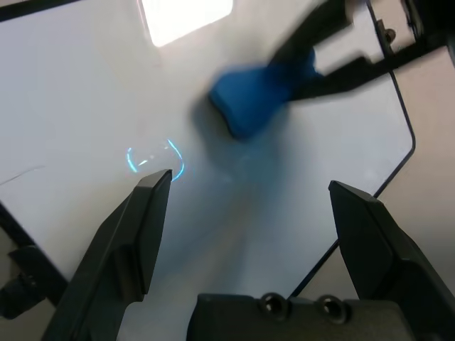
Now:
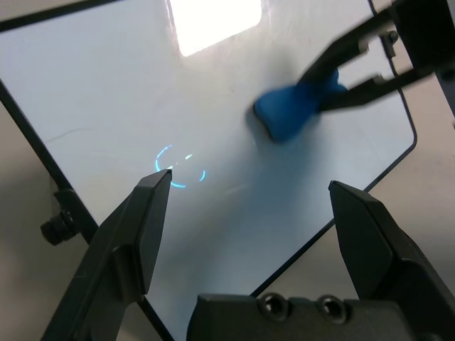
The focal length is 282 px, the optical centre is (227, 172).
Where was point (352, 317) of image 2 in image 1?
on the gripper
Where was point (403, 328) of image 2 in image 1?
on the gripper
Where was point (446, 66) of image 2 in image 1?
moved
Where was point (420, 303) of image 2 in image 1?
on the gripper
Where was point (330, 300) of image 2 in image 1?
on the gripper
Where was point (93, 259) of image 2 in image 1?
on the gripper
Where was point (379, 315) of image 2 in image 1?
on the gripper
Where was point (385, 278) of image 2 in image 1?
on the gripper
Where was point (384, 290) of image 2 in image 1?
on the gripper
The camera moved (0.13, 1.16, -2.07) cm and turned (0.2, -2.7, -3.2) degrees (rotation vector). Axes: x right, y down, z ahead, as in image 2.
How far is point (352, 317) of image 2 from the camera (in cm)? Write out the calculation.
Match in image 1: it moves with the camera, so can't triangulate
Depth ≈ 5.8 cm
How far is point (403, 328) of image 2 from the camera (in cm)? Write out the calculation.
Match in image 1: it moves with the camera, so can't triangulate
Depth ≈ 5.7 cm
